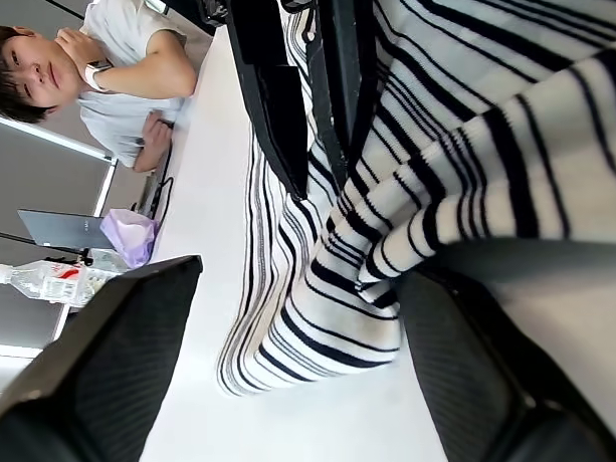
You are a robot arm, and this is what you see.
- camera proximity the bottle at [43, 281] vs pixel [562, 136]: pixel [562, 136]
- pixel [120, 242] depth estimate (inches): 24.1
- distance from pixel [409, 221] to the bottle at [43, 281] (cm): 66.2
